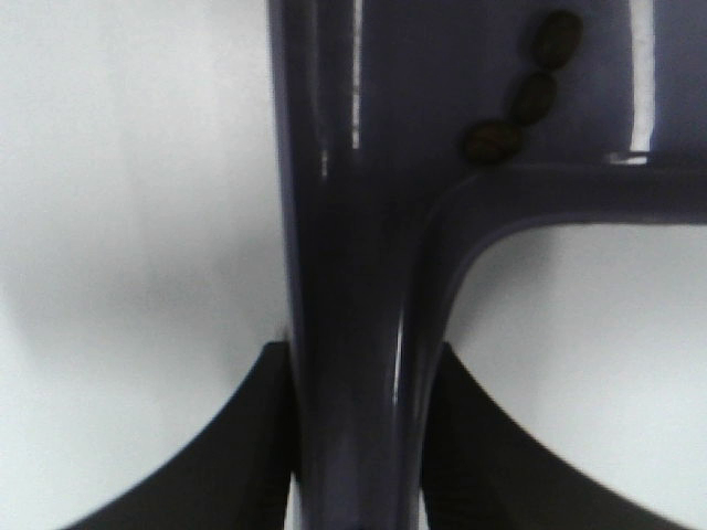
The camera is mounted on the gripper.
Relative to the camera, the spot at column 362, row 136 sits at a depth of twelve centimetres.
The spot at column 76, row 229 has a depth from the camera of eleven centimetres.
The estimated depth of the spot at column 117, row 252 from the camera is twelve centimetres.
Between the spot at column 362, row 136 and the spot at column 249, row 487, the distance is seven centimetres.
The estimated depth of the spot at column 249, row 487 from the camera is seven centimetres.
